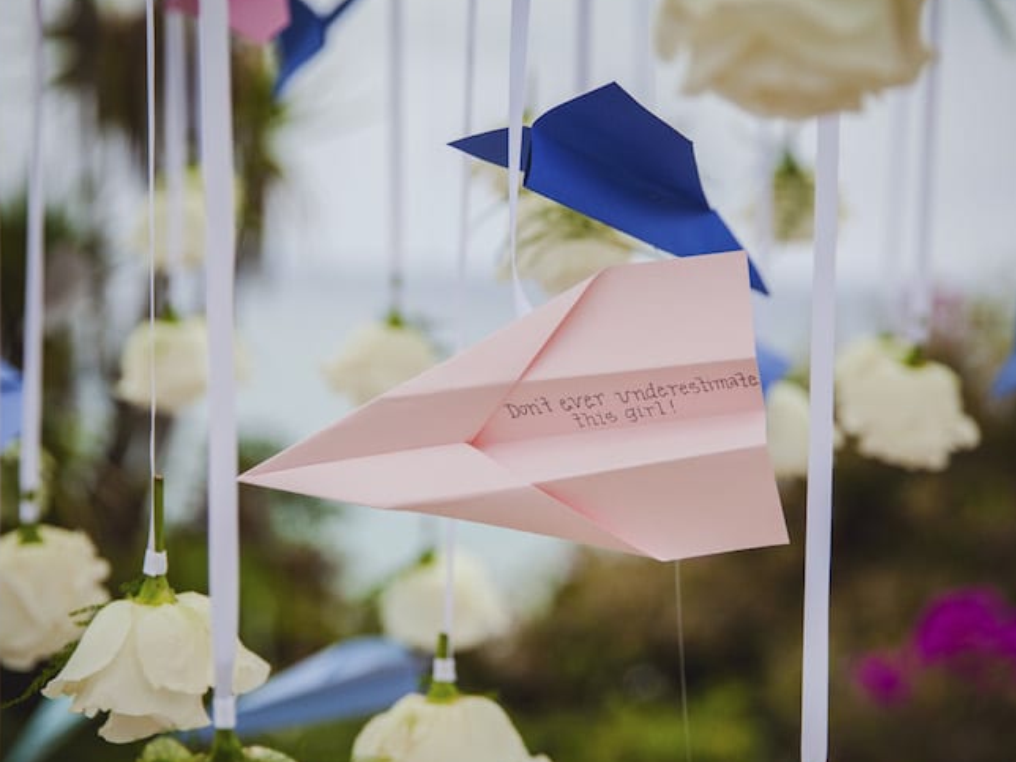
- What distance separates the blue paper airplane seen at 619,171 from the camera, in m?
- Approx. 0.74 m.
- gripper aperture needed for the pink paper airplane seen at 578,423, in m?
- Approx. 0.10 m.
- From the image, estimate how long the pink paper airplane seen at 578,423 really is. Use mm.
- Approx. 207 mm.
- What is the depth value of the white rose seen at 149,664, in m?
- Approx. 0.70 m.
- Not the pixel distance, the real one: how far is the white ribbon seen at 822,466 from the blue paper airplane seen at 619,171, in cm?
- Approx. 15 cm.
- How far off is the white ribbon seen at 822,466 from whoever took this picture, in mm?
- Approx. 715 mm.
